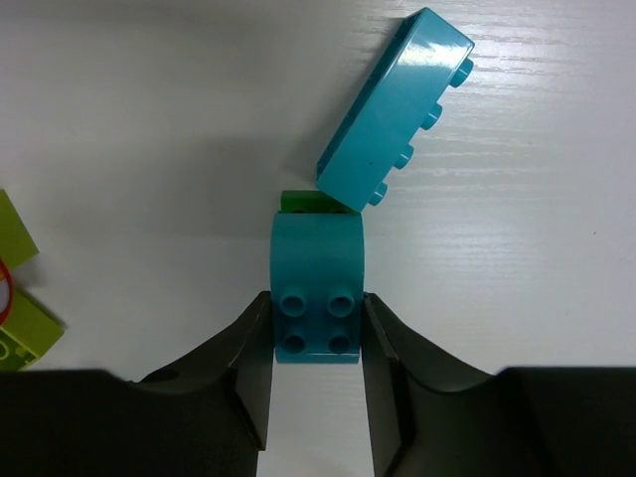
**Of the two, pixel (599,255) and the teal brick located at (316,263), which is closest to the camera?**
The teal brick located at (316,263).

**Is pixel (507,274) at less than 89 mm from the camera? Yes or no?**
No.

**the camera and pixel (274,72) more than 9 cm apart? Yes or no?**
Yes.

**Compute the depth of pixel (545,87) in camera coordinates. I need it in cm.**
14.8 cm.

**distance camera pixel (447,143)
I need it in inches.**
6.2 in.

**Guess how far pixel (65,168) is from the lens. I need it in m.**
0.161 m.

